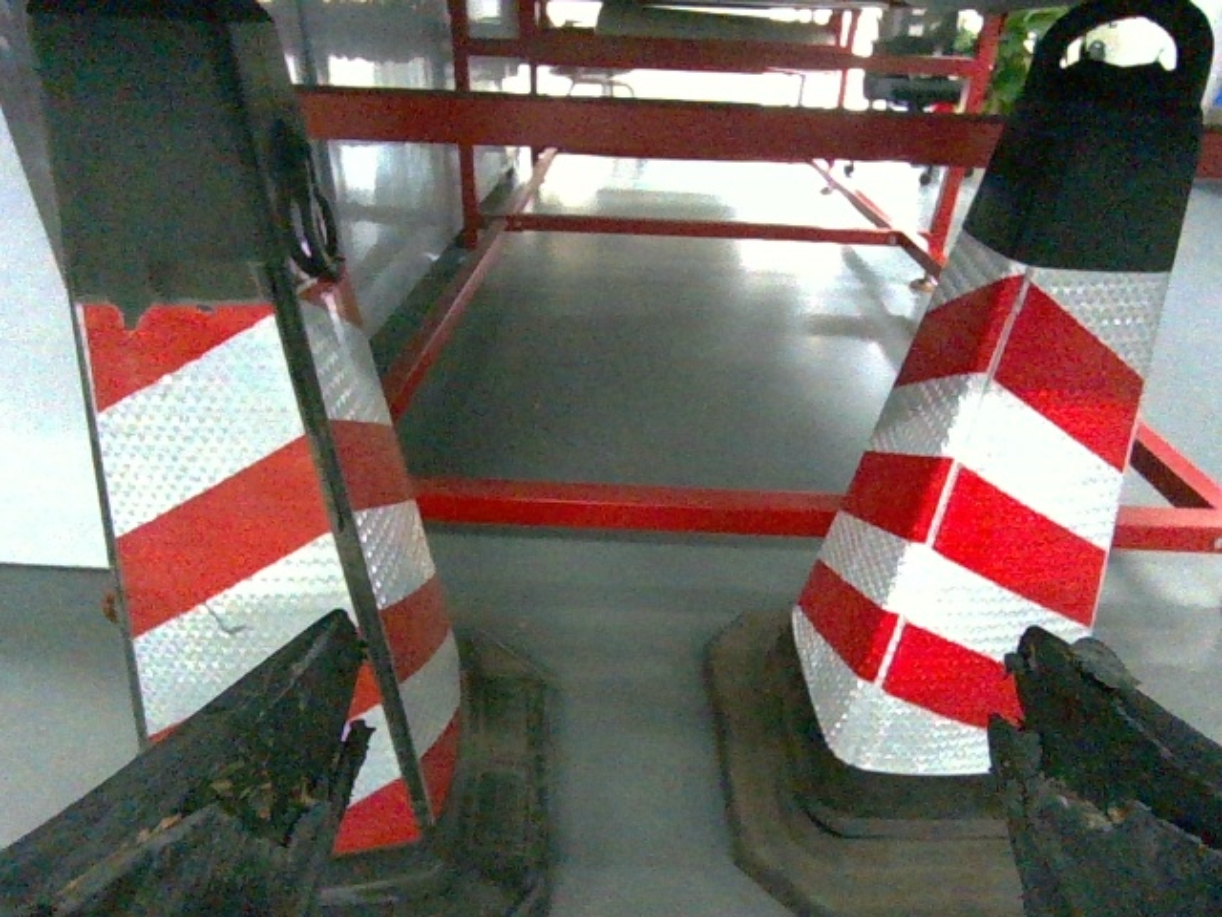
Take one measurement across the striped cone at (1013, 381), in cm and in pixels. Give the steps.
Actual size ≈ 15.8 cm
Edge pixels: (915, 338), (1132, 433)
Apparent size = √((1132 - 915)² + (433 - 338)²) = 237 px
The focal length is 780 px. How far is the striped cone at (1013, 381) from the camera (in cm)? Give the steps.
Distance = focal length · actual size / apparent size = 780 · 15.8 / 237 = 52.0 cm
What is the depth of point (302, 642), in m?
0.098
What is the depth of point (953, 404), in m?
0.522
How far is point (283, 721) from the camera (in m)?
0.082
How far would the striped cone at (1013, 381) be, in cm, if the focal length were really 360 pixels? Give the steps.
Distance = focal length · actual size / apparent size = 360 · 15.8 / 237 = 24.0 cm
